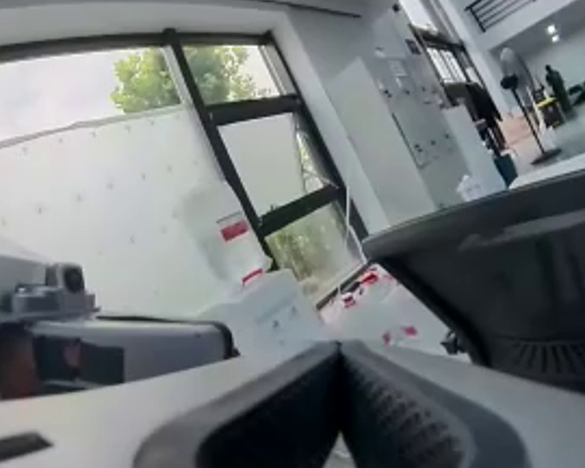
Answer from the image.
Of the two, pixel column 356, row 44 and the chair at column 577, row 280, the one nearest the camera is the chair at column 577, row 280.
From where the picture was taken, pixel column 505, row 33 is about 4.6 m away.
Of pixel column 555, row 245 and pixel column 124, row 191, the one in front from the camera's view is pixel column 555, row 245.
